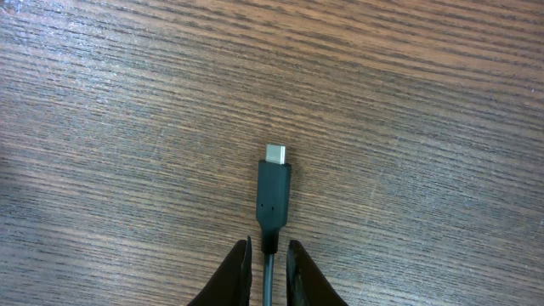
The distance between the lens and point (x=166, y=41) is 4 inches.
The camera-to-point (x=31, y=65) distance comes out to 4 inches.
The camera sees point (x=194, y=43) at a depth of 4 inches.
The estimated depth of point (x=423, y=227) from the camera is 4 inches.
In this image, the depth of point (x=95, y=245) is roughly 4 inches.
